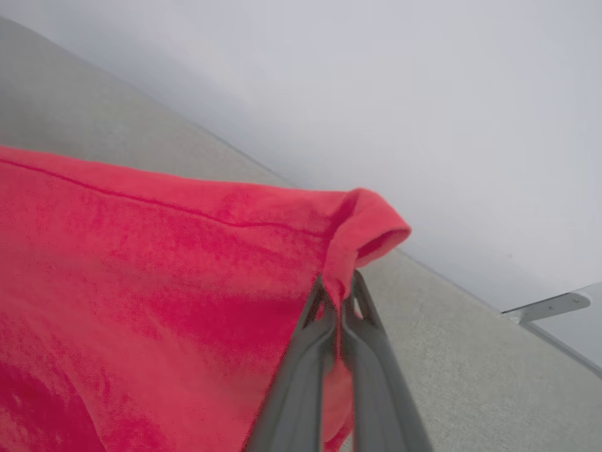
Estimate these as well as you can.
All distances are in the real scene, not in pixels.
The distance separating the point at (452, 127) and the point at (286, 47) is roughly 20.6 cm.
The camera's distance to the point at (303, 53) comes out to 34.2 cm.
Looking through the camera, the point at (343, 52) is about 31.8 cm away.
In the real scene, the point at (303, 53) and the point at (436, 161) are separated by 20.5 cm, point to point.
